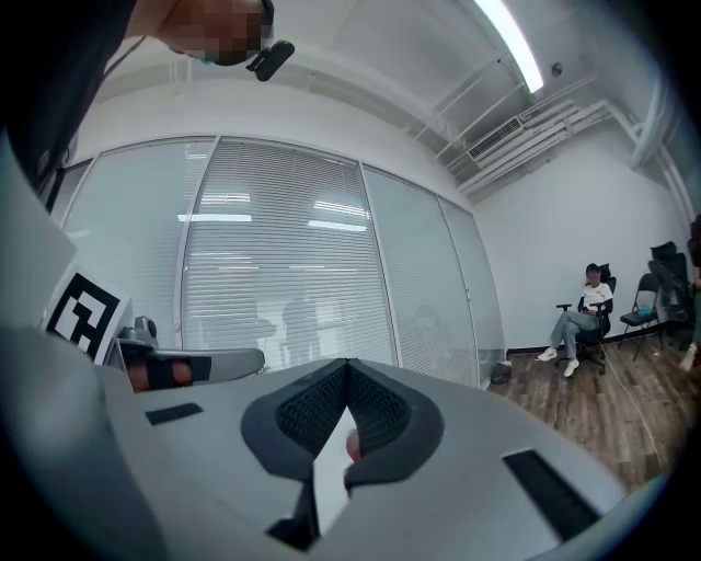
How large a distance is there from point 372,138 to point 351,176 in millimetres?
792

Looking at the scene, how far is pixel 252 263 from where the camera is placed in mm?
716

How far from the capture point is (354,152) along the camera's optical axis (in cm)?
122.2

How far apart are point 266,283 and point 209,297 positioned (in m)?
0.27

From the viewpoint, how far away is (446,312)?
124.2 cm

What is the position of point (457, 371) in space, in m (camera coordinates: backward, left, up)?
(-1.157, -0.914, -0.801)

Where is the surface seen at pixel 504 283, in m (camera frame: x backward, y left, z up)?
(-1.882, -2.236, -0.069)

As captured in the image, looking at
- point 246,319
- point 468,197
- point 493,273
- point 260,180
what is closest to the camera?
point 246,319

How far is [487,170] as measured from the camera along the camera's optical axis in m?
1.67

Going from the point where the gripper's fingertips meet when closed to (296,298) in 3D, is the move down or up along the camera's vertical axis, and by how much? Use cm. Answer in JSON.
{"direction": "down", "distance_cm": 4.4}

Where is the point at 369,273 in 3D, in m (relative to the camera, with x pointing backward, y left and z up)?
(-1.002, -0.118, 0.032)

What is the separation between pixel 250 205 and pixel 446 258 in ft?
5.30

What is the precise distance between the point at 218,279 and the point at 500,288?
308.0cm

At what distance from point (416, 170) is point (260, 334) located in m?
2.14

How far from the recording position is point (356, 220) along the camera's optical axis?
1061mm

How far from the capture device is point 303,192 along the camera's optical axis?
940 mm

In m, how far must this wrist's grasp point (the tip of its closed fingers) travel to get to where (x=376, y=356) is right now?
0.89

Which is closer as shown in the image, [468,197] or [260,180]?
[260,180]

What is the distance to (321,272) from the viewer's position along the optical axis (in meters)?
0.87

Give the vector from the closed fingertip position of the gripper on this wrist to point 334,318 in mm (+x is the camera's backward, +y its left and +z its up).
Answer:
(-728, 75, -153)

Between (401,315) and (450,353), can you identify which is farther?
(450,353)

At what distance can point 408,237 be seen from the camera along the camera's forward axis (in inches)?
48.93

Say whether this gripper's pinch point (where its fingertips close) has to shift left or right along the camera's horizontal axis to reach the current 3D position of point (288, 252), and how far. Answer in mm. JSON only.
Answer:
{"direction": "left", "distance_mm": 310}

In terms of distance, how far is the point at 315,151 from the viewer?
1.06 meters

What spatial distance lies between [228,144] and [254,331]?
1.22m

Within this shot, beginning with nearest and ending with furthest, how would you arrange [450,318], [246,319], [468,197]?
[246,319] → [450,318] → [468,197]

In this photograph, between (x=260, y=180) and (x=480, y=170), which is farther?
(x=480, y=170)
